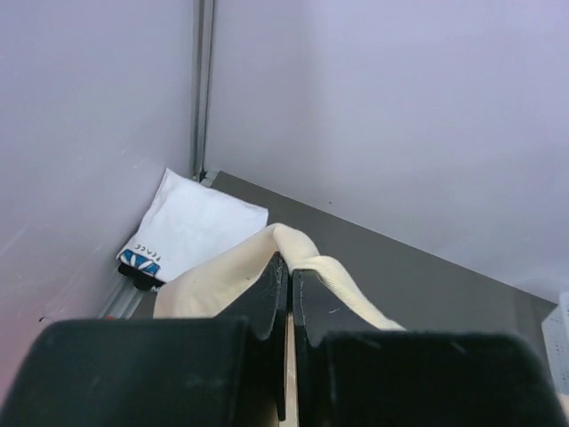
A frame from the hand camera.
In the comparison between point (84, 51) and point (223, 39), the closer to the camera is point (84, 51).
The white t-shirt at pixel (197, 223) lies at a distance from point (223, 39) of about 343 millimetres.
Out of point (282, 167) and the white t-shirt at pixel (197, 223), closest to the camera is the white t-shirt at pixel (197, 223).
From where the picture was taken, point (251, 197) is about 861 millimetres away.
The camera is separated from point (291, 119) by 712 millimetres.
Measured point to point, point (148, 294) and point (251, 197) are 323 millimetres apart.
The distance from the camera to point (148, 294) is 682 millimetres.
